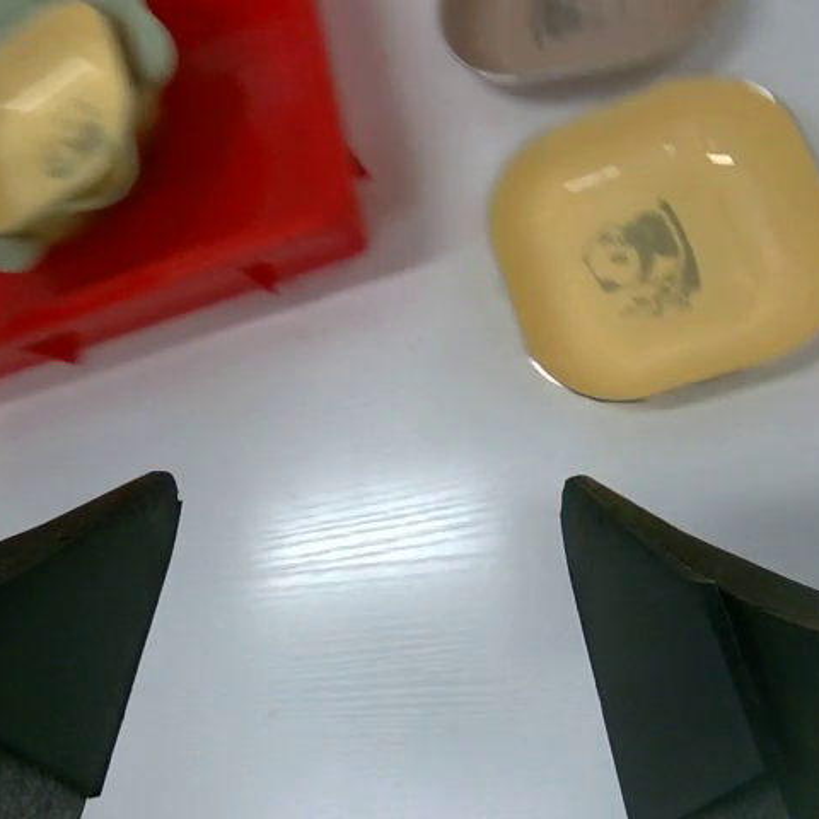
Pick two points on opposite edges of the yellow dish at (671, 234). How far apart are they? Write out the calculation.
Actual size ≈ 14.3 cm
Opposite edges: (623, 103), (716, 376)
Size in the image = √((716 − 623)² + (376 − 103)²) = 288 px
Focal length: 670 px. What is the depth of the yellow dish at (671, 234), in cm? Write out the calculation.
Depth = focal length × actual size ÷ size in the image = 670 × 14.3 ÷ 288 = 33.3 cm
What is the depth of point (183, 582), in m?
0.39
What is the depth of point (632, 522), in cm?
11.1
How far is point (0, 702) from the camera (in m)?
0.08
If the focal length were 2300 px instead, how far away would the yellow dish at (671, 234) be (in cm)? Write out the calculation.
Depth = focal length × actual size ÷ size in the image = 2300 × 14.3 ÷ 288 = 114.2 cm
